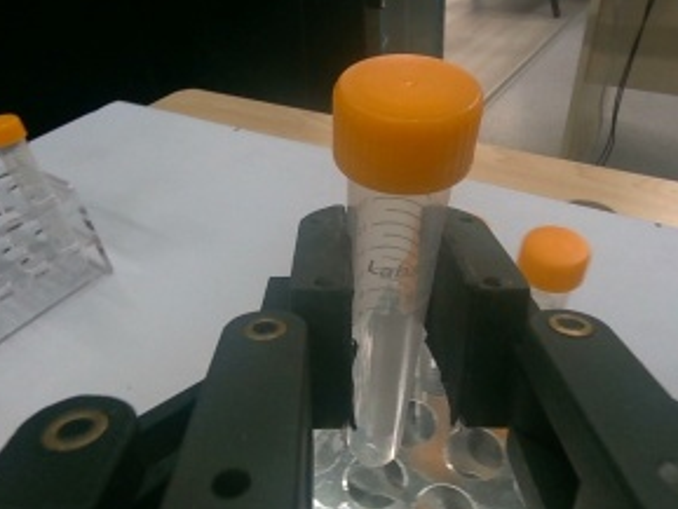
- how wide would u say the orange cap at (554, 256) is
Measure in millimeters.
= 20
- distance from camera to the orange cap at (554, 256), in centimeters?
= 15.6
